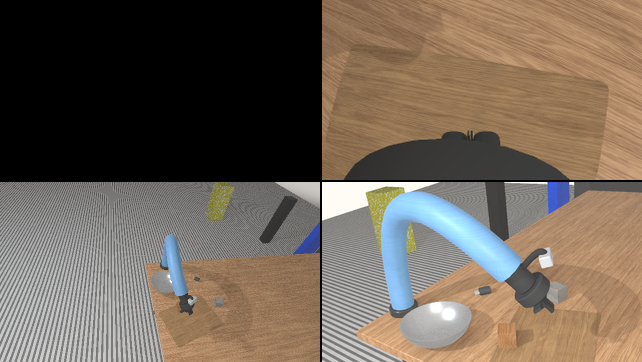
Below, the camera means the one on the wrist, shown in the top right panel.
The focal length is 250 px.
[request] Note to self: check how much farther point 394,18 is from the camera than point 524,138. (Unit: inches) Answer in JSON.
[reply] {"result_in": 2.5}
[request] From the viewpoint of this shot, is point 569,10 under 20 in away? Answer in JSON.
[reply] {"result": true}
[request] Based on this photo, what's the distance between point 492,60 and point 545,125? (Unit: inches) Answer in JSON.
[reply] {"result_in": 3.6}
[request] What's the depth to point 492,60? (Unit: inches) Answer in JSON.
[reply] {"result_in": 10.8}
[request] Depth reading at point 545,125? (Unit: inches) Answer in JSON.
[reply] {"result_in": 9.7}
[request] How far back from the lens is point 530,117? (Unit: inches) Answer in JSON.
[reply] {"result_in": 9.9}
[request] If I'm looking through this camera, how far away is point 632,84? (Unit: inches) Answer in JSON.
[reply] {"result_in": 9.5}
